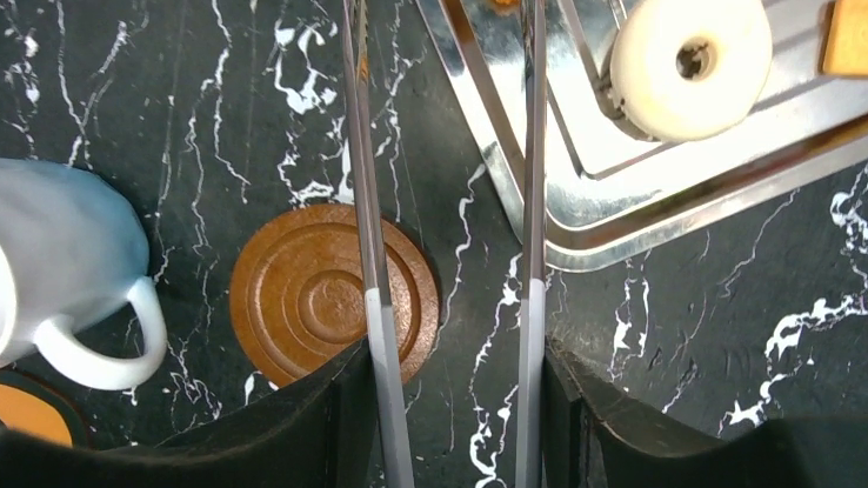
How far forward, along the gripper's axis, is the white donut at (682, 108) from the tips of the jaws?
12.0 cm.

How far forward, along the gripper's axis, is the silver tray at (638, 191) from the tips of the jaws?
12.3 cm.

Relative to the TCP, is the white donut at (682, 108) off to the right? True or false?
true

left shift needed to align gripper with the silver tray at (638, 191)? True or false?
false

